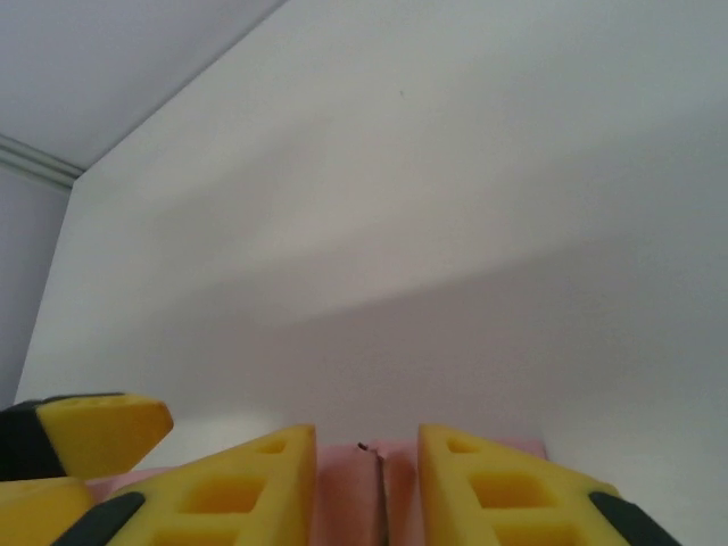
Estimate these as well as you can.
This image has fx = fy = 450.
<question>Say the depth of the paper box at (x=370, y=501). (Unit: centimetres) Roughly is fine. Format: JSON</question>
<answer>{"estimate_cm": 10}</answer>
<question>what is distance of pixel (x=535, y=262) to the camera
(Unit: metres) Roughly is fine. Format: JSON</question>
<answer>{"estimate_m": 0.18}</answer>
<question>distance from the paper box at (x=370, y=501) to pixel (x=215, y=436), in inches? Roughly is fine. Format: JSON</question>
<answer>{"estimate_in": 8}</answer>
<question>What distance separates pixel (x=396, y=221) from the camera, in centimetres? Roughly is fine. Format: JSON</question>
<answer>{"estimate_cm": 24}</answer>
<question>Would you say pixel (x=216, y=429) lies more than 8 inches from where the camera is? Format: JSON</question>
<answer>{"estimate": true}</answer>
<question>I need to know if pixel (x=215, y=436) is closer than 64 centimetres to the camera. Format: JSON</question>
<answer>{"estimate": true}</answer>
